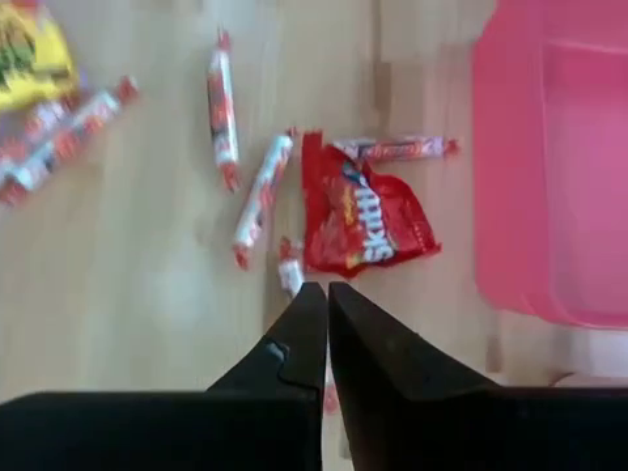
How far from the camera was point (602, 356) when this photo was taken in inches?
9.73

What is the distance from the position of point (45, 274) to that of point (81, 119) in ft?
0.260

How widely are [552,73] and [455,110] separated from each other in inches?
2.86

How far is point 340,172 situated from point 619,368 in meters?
0.195

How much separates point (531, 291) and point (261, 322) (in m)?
0.127

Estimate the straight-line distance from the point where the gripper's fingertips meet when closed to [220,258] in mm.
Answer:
123

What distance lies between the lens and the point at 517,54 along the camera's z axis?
21.2 centimetres

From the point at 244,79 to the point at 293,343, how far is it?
0.199 meters

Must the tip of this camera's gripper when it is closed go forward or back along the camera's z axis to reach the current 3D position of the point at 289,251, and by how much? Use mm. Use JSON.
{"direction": "forward", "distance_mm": 116}

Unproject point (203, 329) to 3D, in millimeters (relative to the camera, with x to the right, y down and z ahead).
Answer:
(-56, 47, 212)

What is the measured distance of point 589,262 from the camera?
0.836 ft

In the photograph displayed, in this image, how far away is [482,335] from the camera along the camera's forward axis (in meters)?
0.237

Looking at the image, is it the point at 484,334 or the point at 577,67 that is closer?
the point at 484,334

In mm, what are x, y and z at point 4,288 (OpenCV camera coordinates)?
(-151, 26, 199)

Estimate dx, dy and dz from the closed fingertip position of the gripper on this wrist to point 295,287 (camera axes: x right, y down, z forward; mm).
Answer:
(-16, 9, 113)

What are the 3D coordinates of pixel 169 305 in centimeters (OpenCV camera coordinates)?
(-7.3, 3.5, 21.1)

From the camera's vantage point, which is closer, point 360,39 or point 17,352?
point 17,352

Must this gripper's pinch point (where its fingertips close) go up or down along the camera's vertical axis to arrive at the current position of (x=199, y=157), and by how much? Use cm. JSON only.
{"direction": "up", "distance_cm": 6.0}

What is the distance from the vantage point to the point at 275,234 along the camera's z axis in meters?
0.226

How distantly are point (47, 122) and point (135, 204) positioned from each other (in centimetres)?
5.8

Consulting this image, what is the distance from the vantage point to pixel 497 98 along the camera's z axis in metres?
0.231

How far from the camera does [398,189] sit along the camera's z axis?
0.732 feet

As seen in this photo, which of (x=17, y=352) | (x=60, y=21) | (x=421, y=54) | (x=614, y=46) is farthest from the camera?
(x=614, y=46)

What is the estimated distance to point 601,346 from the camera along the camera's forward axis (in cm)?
24.8

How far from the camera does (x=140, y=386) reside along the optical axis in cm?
20.3

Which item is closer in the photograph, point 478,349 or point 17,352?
point 17,352

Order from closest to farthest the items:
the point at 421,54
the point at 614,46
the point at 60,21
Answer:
the point at 60,21 → the point at 421,54 → the point at 614,46
